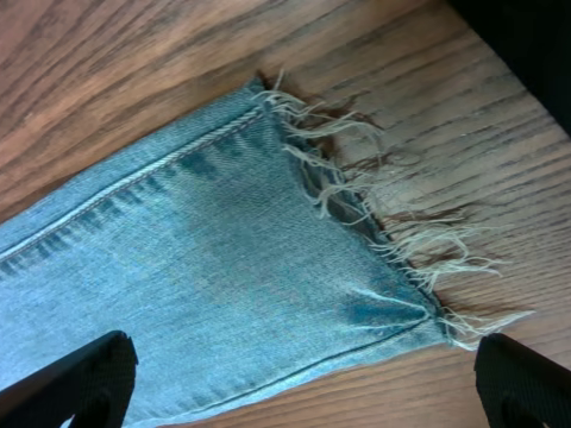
The depth of pixel (346, 388) is 209 mm.
The depth at pixel (519, 245) is 131 mm.
Measured in 3D, the distance from pixel (245, 320) to pixel (519, 245) is 121 mm.
Pixel (245, 320) sits 185 mm from the camera.
Seen from the camera, pixel (148, 403) lies at a depth of 261 mm.
For pixel (343, 320) versus pixel (313, 102), the deeper object is pixel (343, 320).
As the crow flies, pixel (343, 320) to pixel (148, 403) is 168 mm.
As the crow flies, pixel (35, 186) to pixel (346, 388) is 177 mm.
